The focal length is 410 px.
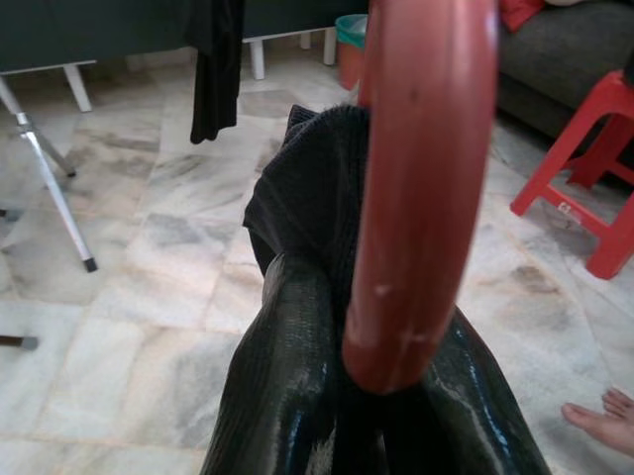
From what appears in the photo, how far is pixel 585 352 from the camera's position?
2.912 feet

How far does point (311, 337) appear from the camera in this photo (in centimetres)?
6.1

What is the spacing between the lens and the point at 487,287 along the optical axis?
1001 mm

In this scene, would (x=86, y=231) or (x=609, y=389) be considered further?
(x=86, y=231)

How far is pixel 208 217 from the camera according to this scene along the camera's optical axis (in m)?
1.13

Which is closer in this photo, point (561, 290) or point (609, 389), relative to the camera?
point (609, 389)

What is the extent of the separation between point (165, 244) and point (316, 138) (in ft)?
3.46

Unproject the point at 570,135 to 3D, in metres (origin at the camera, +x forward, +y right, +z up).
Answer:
(1.021, 0.646, 0.257)

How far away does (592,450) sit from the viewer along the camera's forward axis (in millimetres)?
745

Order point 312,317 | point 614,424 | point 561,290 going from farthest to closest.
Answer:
1. point 561,290
2. point 614,424
3. point 312,317

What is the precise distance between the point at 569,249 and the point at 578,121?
351 millimetres

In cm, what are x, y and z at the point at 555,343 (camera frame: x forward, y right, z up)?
(89.9, 53.6, -24.8)

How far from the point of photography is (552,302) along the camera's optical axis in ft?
3.21

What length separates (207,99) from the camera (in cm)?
109.4

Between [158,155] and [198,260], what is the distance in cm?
50.6

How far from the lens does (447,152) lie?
0.167 feet

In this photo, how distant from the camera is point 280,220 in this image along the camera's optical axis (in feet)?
0.31

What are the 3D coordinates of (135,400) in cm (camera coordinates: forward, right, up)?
(76.8, -35.6, -32.1)

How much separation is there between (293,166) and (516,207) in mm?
1272

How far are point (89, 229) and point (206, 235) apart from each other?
317 millimetres

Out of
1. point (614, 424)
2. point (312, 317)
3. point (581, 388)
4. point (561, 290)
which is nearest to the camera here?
point (312, 317)

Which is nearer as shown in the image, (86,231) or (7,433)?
(7,433)

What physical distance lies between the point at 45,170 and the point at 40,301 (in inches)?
11.77
